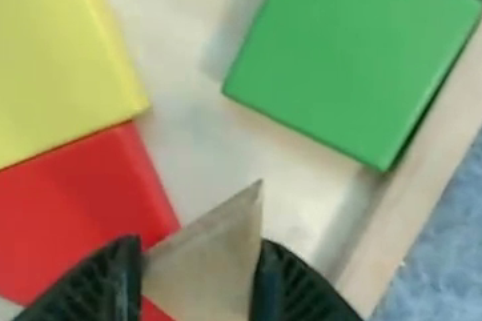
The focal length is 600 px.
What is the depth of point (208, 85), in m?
0.123
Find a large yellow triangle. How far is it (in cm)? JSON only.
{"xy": [15, 68], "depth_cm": 12.0}
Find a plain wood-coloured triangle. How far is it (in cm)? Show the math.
Pixel: (199, 277)
Edges: (147, 271), (252, 278)
Span in pixels = √((252 − 147)² + (278 − 271)²) = 105 px
True span ≈ 2.1 cm
Depth = focal length × true span ÷ span in pixels = 600 × 2.1 ÷ 105 = 12.0 cm
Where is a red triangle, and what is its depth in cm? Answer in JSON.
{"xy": [9, 231], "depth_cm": 13.1}
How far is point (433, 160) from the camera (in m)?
0.113
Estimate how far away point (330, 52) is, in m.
0.109
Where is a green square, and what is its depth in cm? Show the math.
Pixel: (356, 39)
Edges: (265, 4), (437, 89)
Span in pixels = √((437 − 265)² + (89 − 4)²) = 192 px
True span ≈ 3.4 cm
Depth = focal length × true span ÷ span in pixels = 600 × 3.4 ÷ 192 = 10.6 cm
